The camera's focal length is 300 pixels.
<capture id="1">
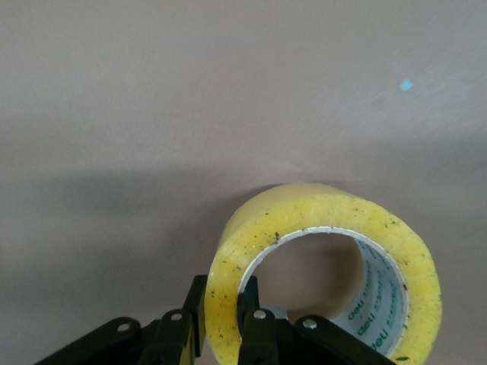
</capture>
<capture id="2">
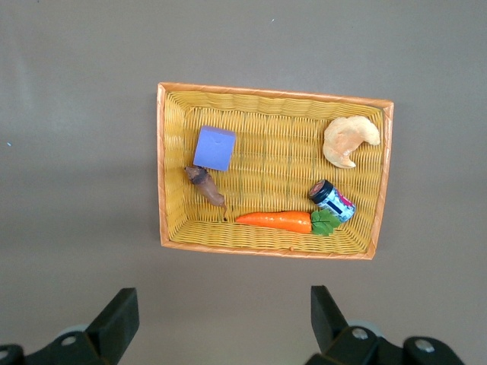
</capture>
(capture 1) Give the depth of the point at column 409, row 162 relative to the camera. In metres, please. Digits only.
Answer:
0.194
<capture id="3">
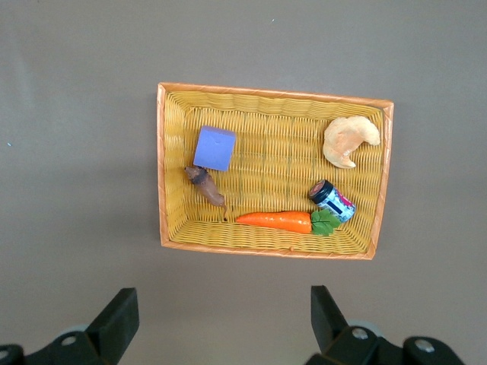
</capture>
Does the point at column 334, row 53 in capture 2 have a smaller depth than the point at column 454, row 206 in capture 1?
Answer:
no
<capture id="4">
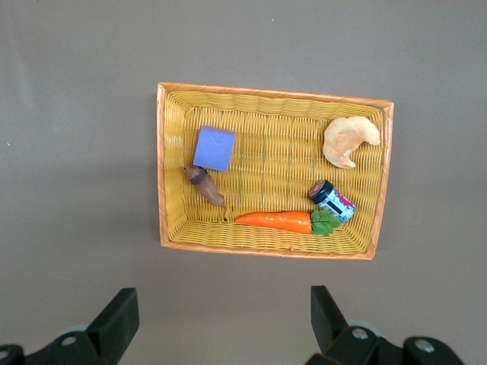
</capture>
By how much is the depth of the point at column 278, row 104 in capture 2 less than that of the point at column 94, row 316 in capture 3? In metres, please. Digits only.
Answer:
0.106
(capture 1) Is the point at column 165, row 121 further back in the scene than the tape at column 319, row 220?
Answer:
yes
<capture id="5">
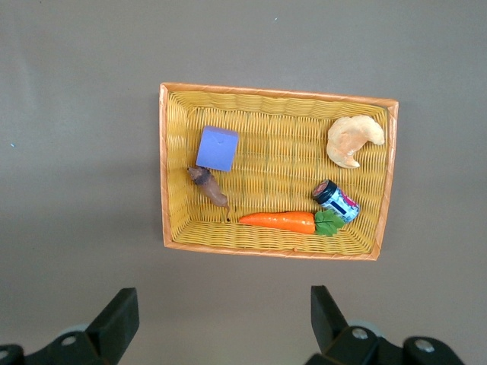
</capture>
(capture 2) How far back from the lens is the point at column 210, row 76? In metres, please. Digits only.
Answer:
0.533
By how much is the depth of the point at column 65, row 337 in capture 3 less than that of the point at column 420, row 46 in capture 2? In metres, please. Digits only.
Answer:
0.426
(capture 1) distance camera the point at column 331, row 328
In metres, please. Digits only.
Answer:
0.106
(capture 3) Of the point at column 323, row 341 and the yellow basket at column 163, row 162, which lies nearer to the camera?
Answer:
point at column 323, row 341
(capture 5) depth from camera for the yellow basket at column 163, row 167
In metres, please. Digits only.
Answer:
0.489
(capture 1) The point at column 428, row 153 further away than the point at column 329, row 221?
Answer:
yes
